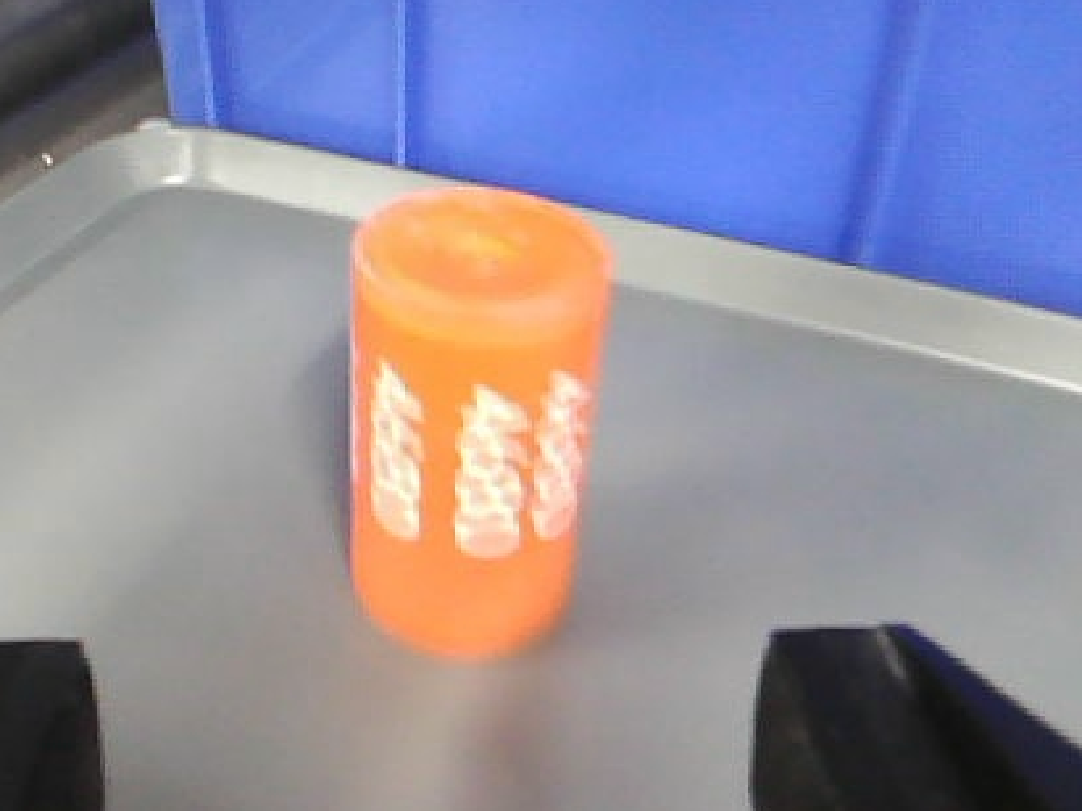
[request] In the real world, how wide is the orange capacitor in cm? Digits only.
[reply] 4
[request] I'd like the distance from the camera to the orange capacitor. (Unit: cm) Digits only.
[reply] 22
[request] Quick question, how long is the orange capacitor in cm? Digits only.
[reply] 9
